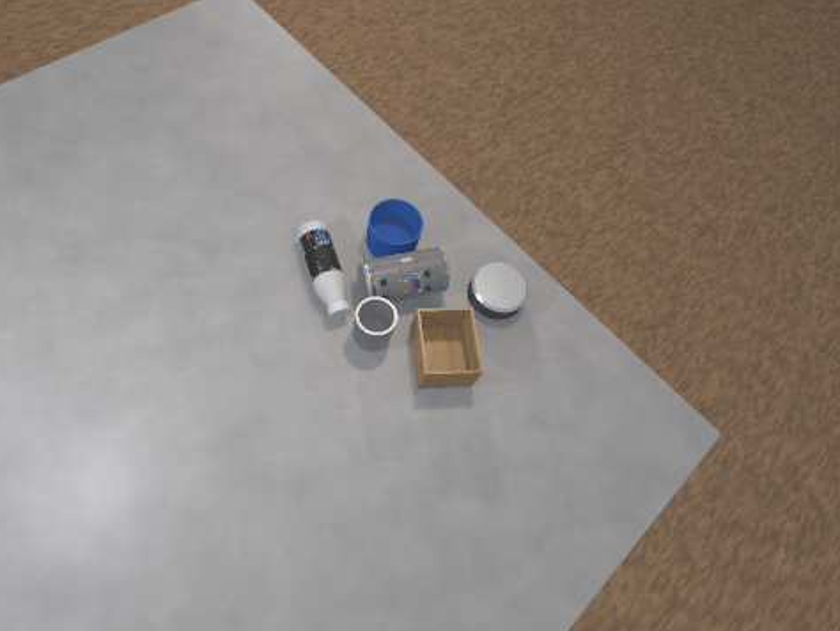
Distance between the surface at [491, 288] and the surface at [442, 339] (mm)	105 millimetres
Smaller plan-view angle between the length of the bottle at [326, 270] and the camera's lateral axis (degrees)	69 degrees
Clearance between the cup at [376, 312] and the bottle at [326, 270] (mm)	11 millimetres
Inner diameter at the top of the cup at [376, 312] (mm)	48 millimetres
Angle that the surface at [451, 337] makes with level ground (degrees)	0 degrees
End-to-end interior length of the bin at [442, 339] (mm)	87 millimetres
